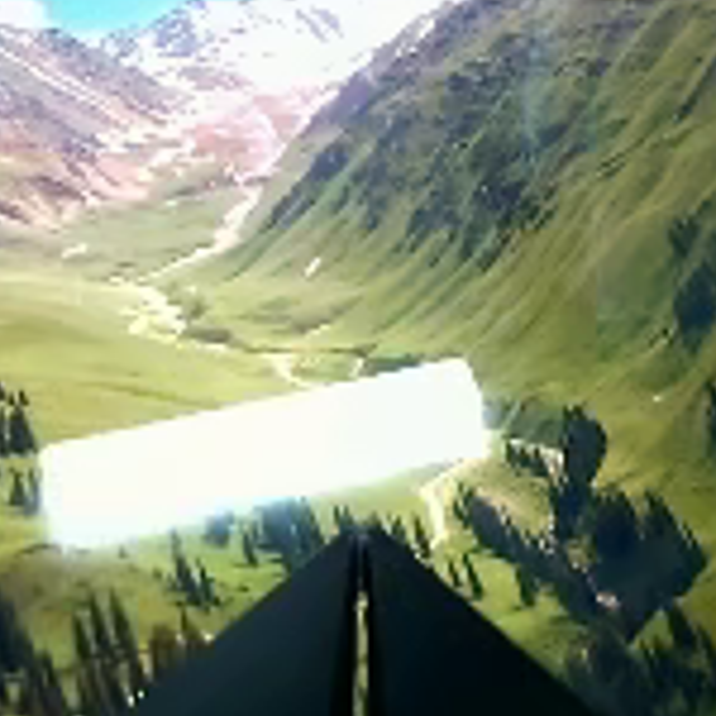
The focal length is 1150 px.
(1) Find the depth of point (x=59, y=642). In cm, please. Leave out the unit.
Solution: 46.3
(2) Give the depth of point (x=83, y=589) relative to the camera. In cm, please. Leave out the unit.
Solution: 47.9
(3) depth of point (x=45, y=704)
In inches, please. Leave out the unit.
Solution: 17.6
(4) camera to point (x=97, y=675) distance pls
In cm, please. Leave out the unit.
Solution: 45.6
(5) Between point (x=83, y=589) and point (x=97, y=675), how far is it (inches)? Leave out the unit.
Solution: 1.5
